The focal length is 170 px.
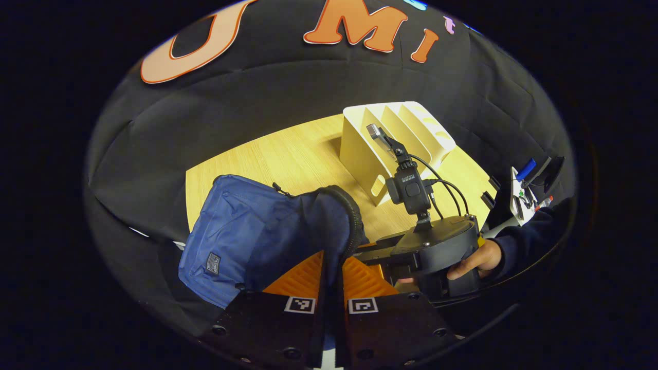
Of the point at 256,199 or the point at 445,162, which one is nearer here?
the point at 256,199

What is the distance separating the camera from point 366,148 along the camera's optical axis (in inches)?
14.81

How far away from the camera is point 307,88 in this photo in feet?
1.579

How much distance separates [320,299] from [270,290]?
3.2 centimetres

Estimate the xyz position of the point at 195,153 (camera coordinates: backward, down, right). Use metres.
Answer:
(-0.453, -0.145, -0.491)

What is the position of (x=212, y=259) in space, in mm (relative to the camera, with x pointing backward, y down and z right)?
(-251, 170, -241)

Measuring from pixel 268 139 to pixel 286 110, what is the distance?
15.2 cm

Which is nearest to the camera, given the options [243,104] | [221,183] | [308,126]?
[221,183]

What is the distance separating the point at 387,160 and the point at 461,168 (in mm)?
466

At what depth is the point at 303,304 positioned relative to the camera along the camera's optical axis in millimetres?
63

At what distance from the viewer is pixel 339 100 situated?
612 mm

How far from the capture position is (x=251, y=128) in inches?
20.71

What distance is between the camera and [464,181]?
1.764 ft

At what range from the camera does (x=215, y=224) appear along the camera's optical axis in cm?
29.7

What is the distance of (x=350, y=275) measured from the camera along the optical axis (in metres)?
0.103

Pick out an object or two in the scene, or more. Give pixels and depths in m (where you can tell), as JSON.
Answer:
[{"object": "white bookshelf", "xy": [397, 135]}, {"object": "blue schoolbag", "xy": [247, 241], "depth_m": 0.297}, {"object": "wooden table", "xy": [288, 159], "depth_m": 0.554}]

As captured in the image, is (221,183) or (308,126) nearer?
(221,183)

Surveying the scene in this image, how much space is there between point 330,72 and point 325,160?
37.8cm
